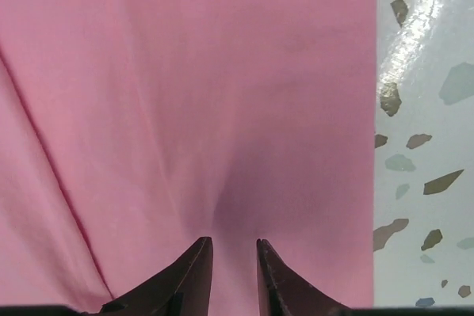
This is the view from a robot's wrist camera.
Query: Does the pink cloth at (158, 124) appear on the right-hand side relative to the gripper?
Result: nope
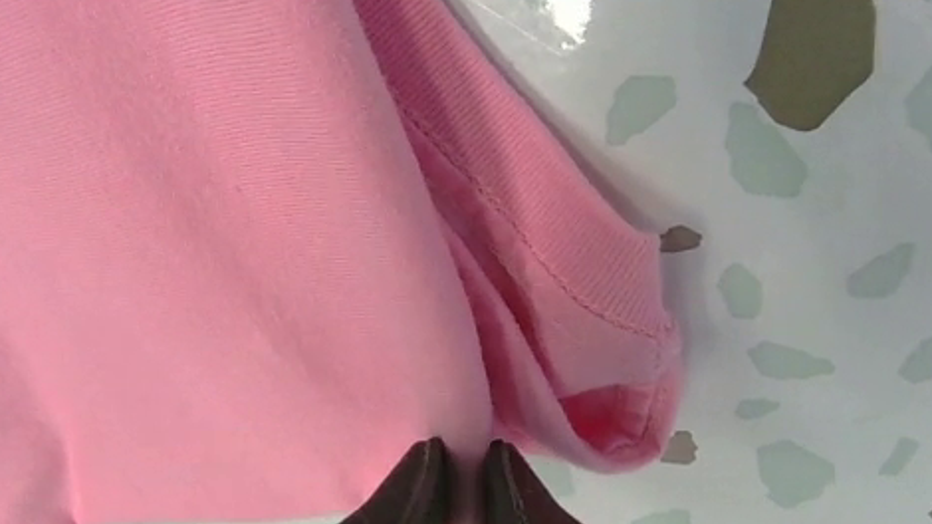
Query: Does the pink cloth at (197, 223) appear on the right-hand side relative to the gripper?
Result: nope
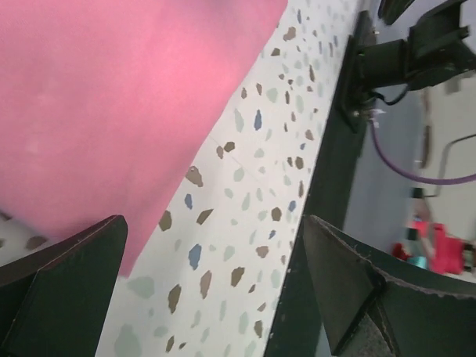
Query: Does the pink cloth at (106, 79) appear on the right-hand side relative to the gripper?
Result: nope
